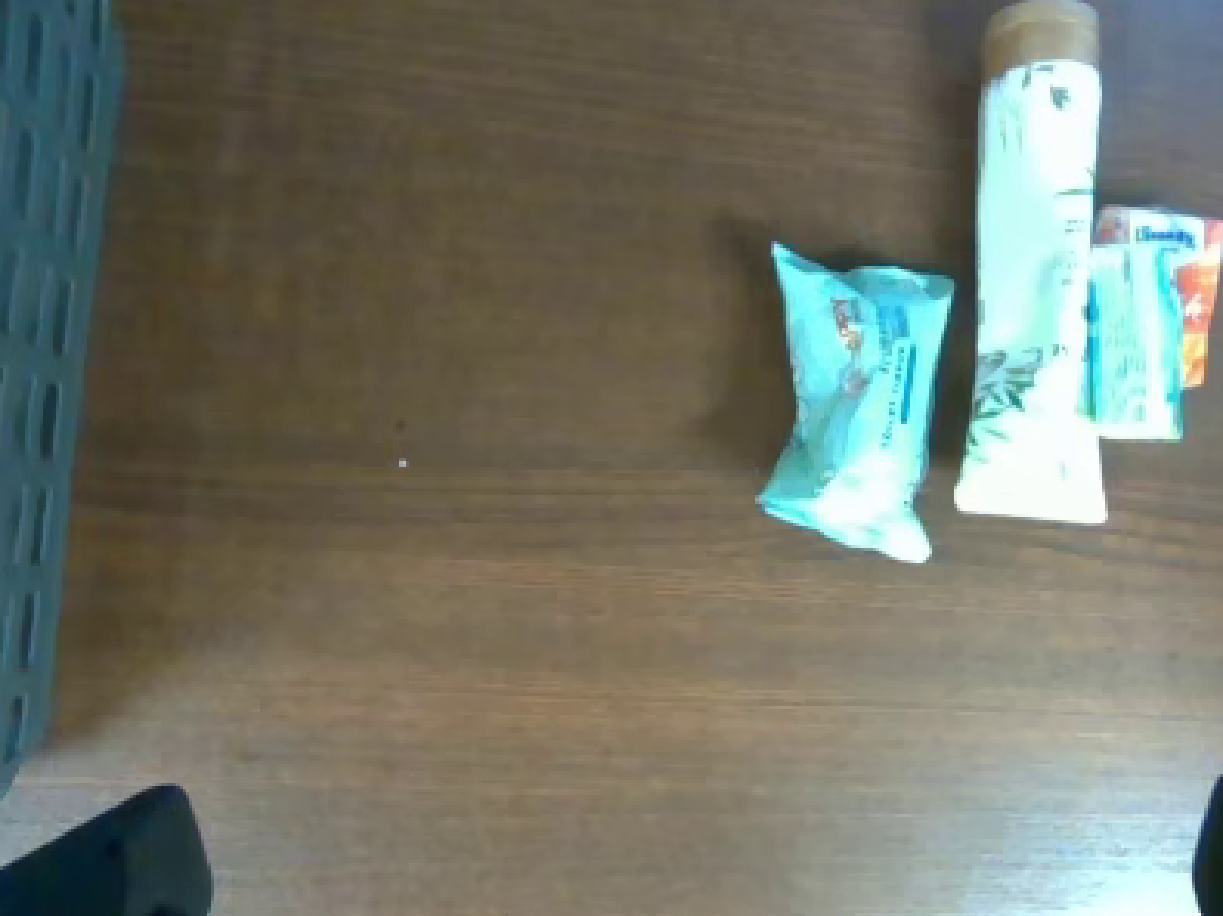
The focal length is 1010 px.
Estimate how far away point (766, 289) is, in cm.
43.3
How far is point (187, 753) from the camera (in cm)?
39.3
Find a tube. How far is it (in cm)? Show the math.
Position in the image: (1032, 478)
Endpoints: (1031, 4), (1031, 515)
Apparent size = 515 - 4 = 511 px
Real size ≈ 21.0 cm
Distance from the camera = focal length × real size / apparent size = 1010 × 21.0 / 511 = 41.5 cm
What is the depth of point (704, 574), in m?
0.42
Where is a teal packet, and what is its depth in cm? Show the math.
Position in the image: (868, 314)
Endpoints: (841, 540), (864, 266)
Apparent size = √((864 - 841)² + (540 - 266)²) = 275 px
Real size ≈ 11.3 cm
Distance from the camera = focal length × real size / apparent size = 1010 × 11.3 / 275 = 41.5 cm
